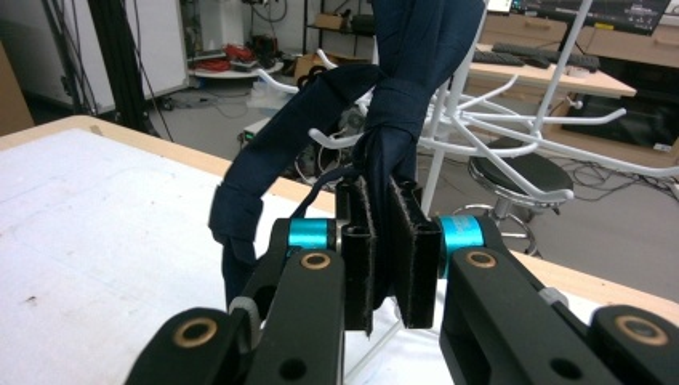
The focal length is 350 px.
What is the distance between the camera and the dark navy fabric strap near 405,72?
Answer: 109 mm.
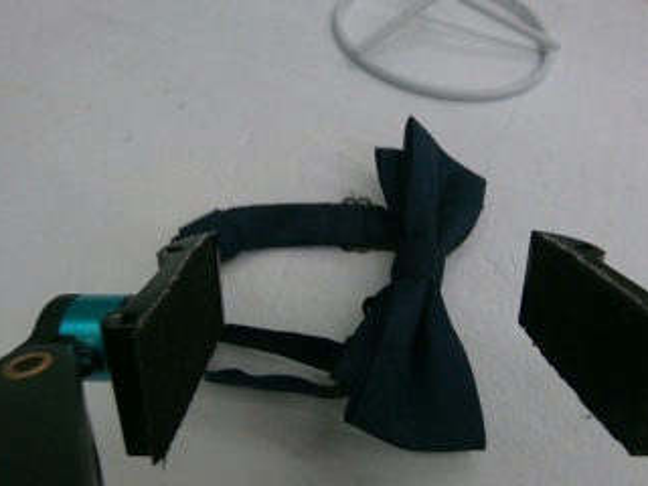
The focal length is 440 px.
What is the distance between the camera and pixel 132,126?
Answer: 211 mm.
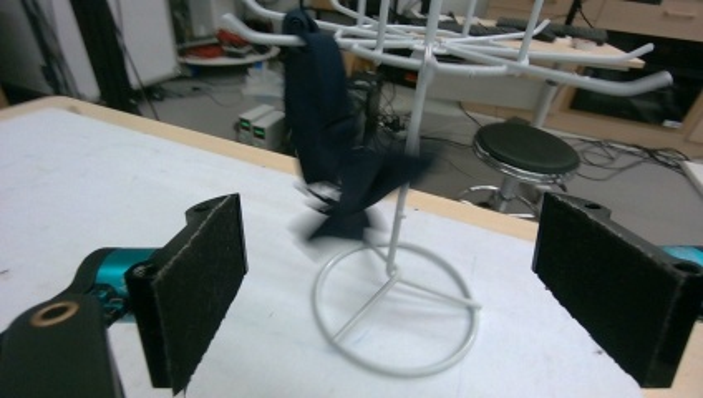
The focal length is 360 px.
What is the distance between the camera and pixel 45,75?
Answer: 1807 mm.
